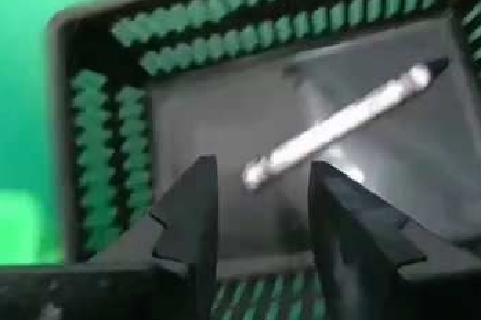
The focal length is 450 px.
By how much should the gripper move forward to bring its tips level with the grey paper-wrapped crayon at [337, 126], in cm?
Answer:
About 5.6 centimeters, forward only.
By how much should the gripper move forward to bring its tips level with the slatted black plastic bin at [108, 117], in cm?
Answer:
About 5.9 centimeters, forward only.
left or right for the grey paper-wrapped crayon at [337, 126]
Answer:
From what I can see, right.
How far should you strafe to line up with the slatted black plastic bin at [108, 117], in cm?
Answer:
5.4 centimeters left.
